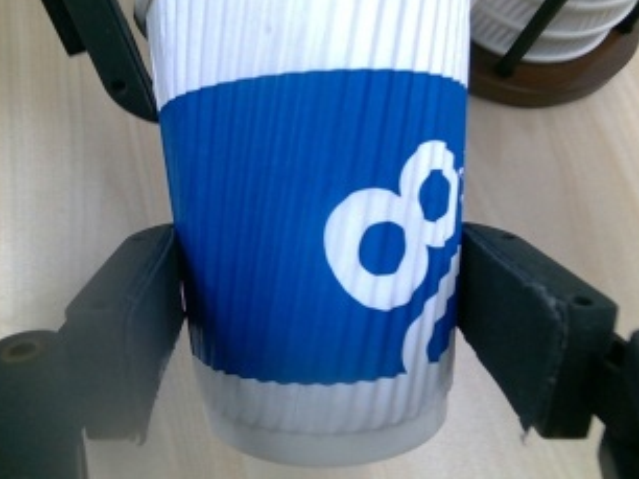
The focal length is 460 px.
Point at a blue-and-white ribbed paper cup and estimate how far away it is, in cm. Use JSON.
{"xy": [310, 67], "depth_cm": 6.4}
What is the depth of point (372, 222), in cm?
6.9
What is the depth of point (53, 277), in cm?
18.2
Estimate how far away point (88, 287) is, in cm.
7.0
